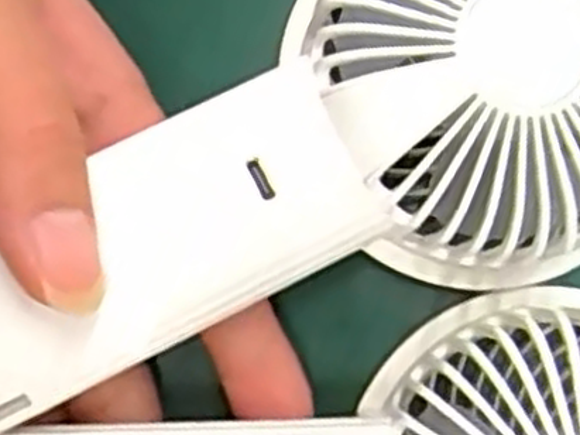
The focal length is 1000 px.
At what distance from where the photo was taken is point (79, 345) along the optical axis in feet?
0.62

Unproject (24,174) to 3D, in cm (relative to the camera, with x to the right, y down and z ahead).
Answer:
(-4.5, -0.7, 17.3)

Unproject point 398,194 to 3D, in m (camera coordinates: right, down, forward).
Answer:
(0.021, -0.005, 0.195)

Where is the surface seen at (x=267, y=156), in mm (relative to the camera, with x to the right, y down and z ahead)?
(-4, -12, 191)

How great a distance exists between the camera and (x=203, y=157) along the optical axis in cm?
19.3

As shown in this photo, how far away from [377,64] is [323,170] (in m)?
0.02

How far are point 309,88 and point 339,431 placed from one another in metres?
0.07

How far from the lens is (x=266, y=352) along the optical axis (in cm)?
21.9

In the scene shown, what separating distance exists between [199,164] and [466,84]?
53 mm

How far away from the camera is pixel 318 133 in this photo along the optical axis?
0.628 ft

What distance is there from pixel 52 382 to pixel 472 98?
0.09 meters

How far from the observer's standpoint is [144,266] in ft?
0.62

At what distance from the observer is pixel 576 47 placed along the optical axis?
186 mm

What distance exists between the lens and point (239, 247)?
19.1cm

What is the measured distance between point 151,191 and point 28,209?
27mm

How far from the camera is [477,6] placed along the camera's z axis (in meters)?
0.19

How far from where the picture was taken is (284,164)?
0.626 ft
